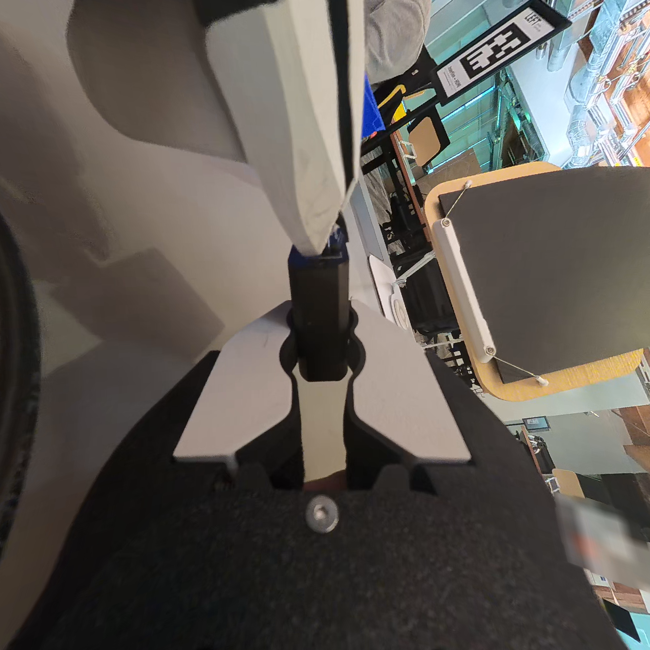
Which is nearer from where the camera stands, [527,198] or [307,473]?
[307,473]

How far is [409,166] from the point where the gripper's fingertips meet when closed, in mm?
3080

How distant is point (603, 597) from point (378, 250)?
506.9cm

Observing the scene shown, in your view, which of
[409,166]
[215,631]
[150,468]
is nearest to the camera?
[215,631]

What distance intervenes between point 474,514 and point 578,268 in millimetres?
503

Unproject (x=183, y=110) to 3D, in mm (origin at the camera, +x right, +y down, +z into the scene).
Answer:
(-32, -48, 61)

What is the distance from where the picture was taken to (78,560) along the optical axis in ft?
0.152

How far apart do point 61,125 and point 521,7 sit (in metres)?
1.305

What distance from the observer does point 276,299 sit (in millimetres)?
223

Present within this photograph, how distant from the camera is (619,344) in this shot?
1.245 ft

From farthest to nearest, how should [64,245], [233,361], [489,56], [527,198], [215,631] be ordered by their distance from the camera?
[489,56] → [527,198] → [64,245] → [233,361] → [215,631]

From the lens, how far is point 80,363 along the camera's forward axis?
10.4 centimetres

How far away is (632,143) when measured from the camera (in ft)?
11.063

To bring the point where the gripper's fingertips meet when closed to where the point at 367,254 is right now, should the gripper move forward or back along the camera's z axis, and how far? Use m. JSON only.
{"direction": "forward", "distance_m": 0.353}

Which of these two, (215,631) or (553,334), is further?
(553,334)

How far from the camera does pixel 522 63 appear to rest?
4.318m

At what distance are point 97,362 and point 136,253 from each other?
0.190ft

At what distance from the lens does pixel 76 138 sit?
128 millimetres

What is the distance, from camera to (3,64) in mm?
113

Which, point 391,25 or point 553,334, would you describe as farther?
point 391,25

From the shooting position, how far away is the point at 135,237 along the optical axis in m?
0.138

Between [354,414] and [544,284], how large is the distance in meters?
0.449

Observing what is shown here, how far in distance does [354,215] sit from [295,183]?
0.473 m

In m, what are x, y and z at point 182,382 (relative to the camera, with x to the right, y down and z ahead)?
(-0.042, 0.017, 0.081)

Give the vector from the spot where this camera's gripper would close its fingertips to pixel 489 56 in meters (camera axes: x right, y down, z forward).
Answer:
(0.488, -0.784, 0.663)

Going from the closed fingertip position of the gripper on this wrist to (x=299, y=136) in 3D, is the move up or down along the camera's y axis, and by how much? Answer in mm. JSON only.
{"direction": "up", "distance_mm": 28}

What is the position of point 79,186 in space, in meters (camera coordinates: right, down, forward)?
(-0.111, -0.063, 0.123)
